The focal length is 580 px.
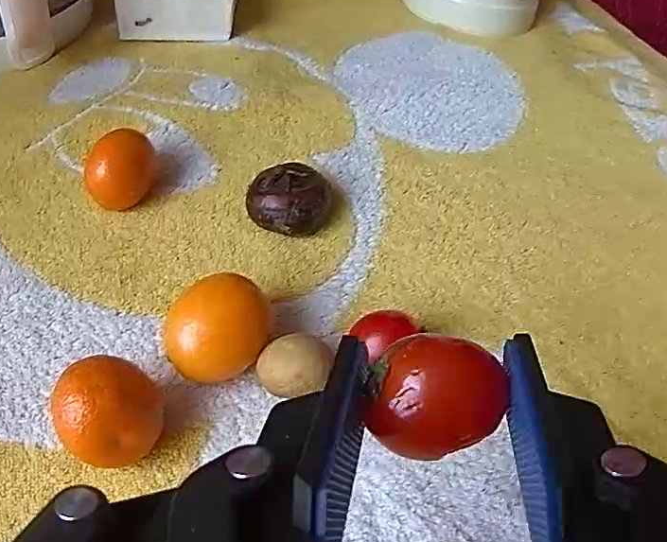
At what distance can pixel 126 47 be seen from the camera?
0.401 meters

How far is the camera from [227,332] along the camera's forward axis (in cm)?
20.7

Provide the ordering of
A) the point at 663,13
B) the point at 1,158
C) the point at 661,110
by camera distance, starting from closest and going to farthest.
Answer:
the point at 1,158
the point at 661,110
the point at 663,13

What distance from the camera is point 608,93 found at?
39.8 cm

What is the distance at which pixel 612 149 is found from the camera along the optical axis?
346 mm

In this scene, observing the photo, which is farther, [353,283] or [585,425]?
[353,283]

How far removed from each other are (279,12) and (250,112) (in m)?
0.165

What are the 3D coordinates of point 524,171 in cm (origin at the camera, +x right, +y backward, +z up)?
(11.1, -32.4, 5.8)

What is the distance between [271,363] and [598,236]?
189mm

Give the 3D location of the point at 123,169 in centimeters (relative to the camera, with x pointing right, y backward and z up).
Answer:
(-10.4, -27.0, 4.6)

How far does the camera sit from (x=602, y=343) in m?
0.241

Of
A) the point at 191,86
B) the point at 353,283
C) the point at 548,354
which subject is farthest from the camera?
the point at 191,86

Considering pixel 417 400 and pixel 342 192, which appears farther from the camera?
pixel 342 192

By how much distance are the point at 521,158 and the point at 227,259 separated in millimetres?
185

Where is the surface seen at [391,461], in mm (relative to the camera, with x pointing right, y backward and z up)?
(19, -204, -70)

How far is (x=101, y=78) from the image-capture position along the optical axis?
14.39 inches

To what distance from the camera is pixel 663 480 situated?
6.9 cm

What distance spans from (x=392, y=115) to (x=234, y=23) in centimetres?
17.7

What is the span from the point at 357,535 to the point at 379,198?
0.576ft

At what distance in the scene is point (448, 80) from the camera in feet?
1.244

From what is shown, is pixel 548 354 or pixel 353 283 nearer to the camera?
pixel 548 354

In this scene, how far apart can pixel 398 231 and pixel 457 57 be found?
0.647ft

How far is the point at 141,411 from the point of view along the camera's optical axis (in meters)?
0.185
